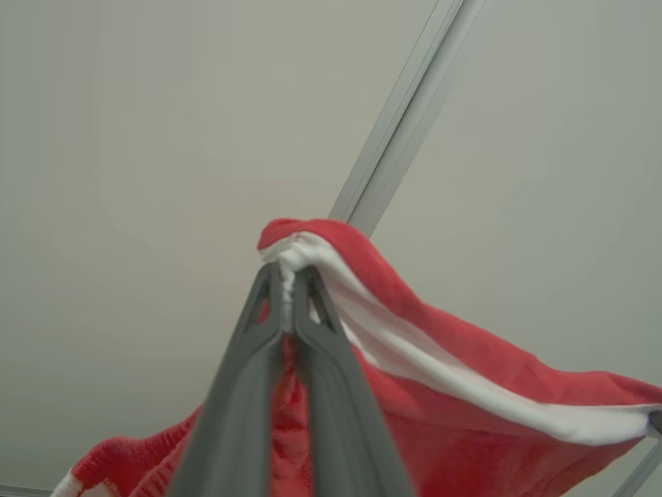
(1) Quick one: depth of the surface at (199, 258), in m? Reply in plain English.
Solution: It's roughly 0.447 m from the lens.
(2) Quick one: depth of the surface at (113, 344), in m? Reply in plain English.
Solution: It's roughly 0.443 m from the lens.
(3) Quick one: depth of the surface at (336, 169), in m? Reply in plain English.
Solution: It's roughly 0.475 m from the lens.
(4) Quick one: depth of the surface at (107, 396), in m? Reply in plain English.
Solution: It's roughly 0.461 m from the lens.
(5) Quick one: depth of the surface at (520, 173), in m? Reply in plain English.
Solution: It's roughly 0.570 m from the lens.
